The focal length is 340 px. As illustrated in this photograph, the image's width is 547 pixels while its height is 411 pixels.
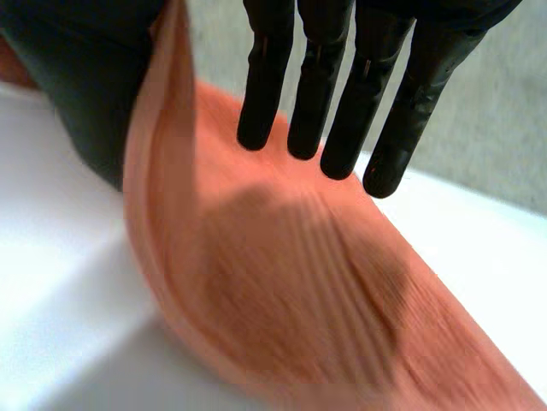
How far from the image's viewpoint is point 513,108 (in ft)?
1.511

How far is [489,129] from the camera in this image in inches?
18.81

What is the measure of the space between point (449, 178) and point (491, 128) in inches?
3.47

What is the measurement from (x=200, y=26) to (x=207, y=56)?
2.22 inches

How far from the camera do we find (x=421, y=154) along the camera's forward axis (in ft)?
1.708

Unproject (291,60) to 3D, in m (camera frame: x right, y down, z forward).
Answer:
(0.036, -0.242, 0.571)

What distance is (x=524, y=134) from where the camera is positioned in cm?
46.2

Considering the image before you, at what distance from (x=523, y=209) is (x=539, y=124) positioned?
0.119 meters

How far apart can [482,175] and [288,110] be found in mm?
324

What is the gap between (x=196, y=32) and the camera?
63.3 centimetres

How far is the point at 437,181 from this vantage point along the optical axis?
1.579ft

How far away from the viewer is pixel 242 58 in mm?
607

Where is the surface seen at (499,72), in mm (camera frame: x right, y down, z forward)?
(314, -179, 458)

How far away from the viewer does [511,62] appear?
1.477 ft

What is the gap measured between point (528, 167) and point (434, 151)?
0.123m

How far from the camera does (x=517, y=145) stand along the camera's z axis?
46.8 cm

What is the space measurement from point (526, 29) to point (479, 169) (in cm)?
18.7

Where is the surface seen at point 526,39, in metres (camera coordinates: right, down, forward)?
(0.336, -0.214, 0.439)
